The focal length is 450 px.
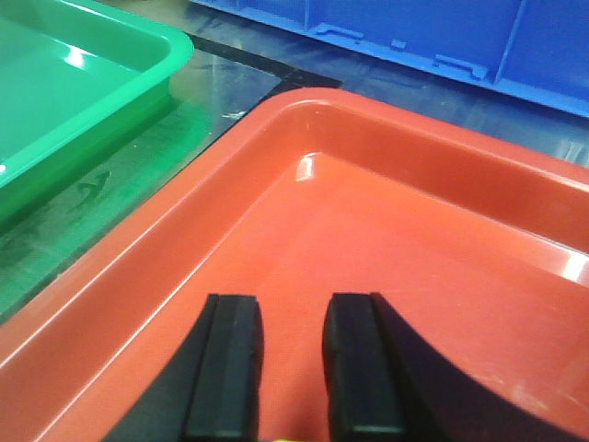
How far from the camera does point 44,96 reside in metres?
0.298

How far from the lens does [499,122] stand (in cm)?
27.3

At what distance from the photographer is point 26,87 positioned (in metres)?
0.307

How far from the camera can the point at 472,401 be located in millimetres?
69

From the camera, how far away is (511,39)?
0.847 feet

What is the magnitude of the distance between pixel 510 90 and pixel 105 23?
0.267 metres

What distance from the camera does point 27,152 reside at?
21.1cm

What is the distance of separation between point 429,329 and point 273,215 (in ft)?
0.291

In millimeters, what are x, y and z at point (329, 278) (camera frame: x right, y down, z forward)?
(17, 32, 200)

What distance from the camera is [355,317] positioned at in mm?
98

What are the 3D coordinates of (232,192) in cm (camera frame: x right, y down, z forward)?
(-2.7, -0.7, 20.9)

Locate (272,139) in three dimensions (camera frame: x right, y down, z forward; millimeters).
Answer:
(-9, -34, 224)

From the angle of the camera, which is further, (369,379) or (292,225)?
(292,225)

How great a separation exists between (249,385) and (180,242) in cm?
11.9

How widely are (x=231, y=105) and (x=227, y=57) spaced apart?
61 millimetres

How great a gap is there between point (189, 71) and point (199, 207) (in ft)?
0.528

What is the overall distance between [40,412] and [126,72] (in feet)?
0.757

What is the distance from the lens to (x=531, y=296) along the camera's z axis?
0.632 feet

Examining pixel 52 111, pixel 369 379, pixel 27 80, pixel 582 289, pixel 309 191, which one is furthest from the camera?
pixel 27 80

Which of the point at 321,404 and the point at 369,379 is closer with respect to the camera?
the point at 369,379

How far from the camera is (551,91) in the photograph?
0.265 m

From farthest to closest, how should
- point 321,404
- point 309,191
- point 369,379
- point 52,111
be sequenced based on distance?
1. point 52,111
2. point 309,191
3. point 321,404
4. point 369,379

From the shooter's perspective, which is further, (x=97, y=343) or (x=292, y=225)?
(x=292, y=225)
